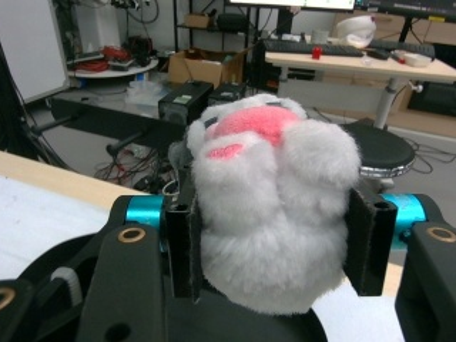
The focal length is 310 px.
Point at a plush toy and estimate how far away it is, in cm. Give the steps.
Pixel: (277, 163)
Edges: (202, 213), (347, 195)
Size in the image = √((347 − 202)² + (213 − 195)²) = 146 px
Real size ≈ 4.0 cm
Depth = focal length × real size ÷ size in the image = 310 × 4.0 ÷ 146 = 8.5 cm
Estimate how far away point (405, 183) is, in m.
1.71
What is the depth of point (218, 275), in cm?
8.6
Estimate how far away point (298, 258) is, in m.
0.08
